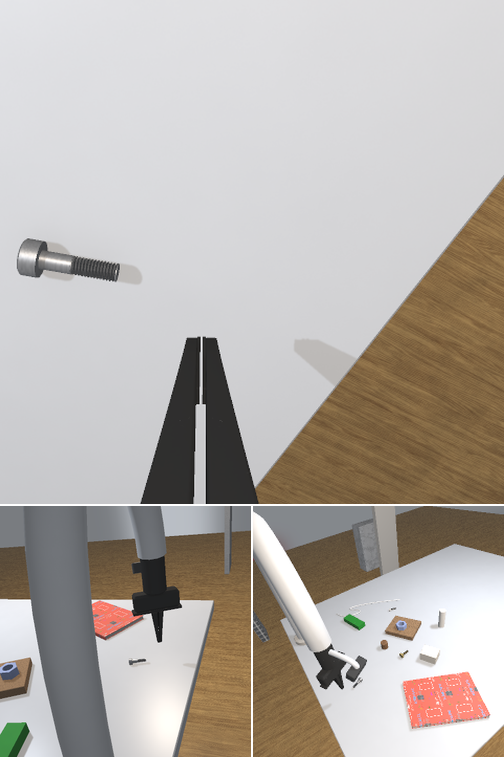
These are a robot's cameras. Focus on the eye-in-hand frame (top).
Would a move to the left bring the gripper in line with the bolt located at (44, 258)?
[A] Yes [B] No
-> A
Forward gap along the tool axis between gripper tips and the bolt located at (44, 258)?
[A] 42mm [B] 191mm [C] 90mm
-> A
